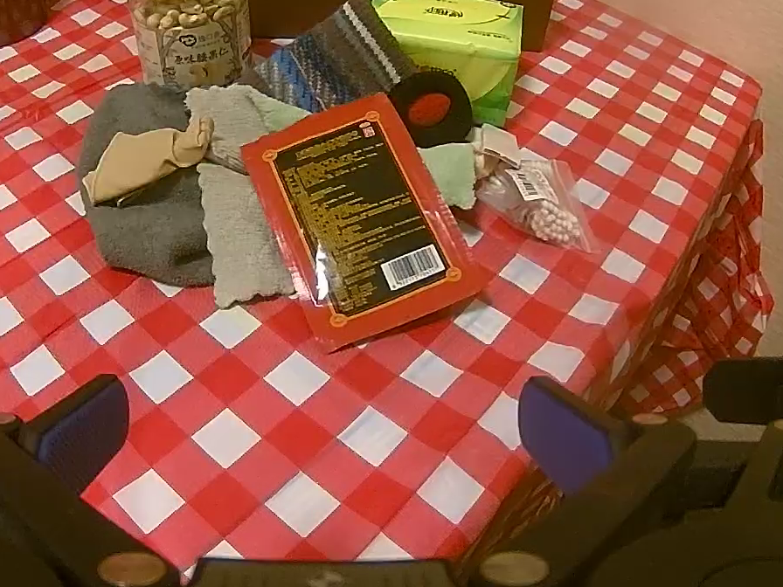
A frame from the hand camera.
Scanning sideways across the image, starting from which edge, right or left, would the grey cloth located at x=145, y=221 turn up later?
right
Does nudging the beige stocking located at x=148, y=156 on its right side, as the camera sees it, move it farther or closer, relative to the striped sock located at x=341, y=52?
farther
